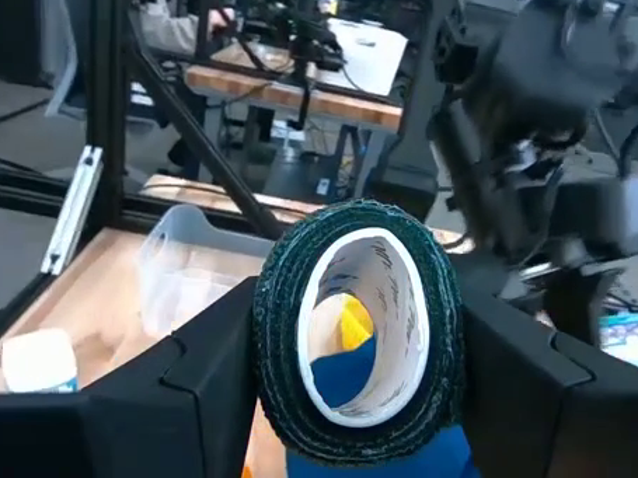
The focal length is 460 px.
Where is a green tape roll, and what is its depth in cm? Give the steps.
Pixel: (359, 251)
Edges: (254, 338), (461, 327)
Size in pixels = sqrt((461 - 254)**2 + (338 - 327)**2) = 207 px
True size ~ 3.9 cm
Distance from the camera = focal length * true size / size in pixels = 460 * 3.9 / 207 = 8.7 cm
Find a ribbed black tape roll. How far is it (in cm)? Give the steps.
Pixel: (334, 443)
Edges: (256, 341), (460, 325)
Size in pixels = sqrt((460 - 256)**2 + (341 - 325)**2) = 205 px
True size ~ 3.8 cm
Distance from the camera = focal length * true size / size in pixels = 460 * 3.8 / 205 = 8.5 cm
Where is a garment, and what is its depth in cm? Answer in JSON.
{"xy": [168, 31], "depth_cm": 162.1}
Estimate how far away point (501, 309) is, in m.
0.08
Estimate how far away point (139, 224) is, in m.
0.58
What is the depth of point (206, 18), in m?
1.66
